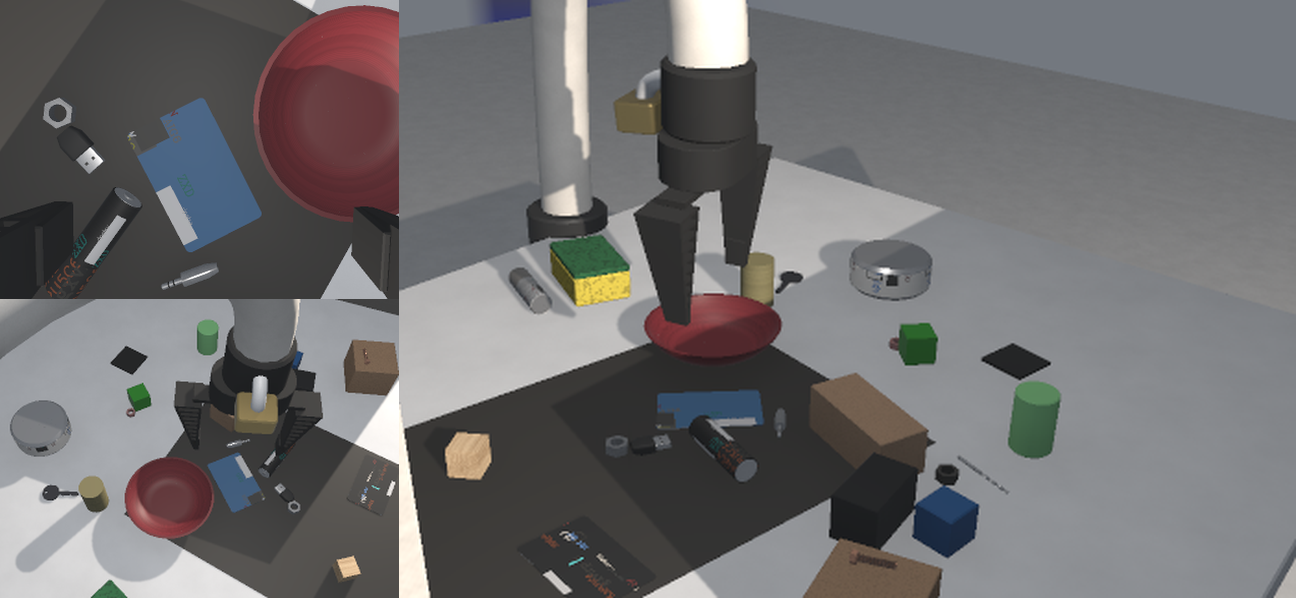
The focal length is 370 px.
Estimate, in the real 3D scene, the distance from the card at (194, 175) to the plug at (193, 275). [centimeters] 6.2 cm
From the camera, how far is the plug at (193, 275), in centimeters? 23.8 cm
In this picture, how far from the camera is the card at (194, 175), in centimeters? 23.7 cm
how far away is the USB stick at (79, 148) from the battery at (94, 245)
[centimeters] 5.7 cm
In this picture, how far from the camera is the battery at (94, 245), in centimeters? 22.2 cm
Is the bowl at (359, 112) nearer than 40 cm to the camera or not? Yes
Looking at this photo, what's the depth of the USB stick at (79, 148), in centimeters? 22.6 cm
